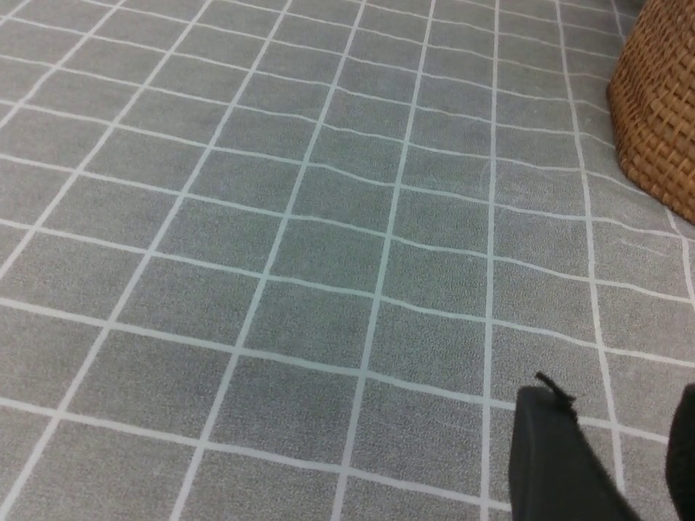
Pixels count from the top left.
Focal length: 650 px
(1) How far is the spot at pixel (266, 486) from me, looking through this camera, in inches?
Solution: 8.4
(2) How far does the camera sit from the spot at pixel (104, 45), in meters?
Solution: 0.390
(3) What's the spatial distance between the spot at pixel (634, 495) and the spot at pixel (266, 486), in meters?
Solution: 0.128
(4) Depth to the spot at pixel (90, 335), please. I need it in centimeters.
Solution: 24.7
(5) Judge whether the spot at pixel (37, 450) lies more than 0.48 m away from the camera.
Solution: no
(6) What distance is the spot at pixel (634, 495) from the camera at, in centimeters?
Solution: 22.7
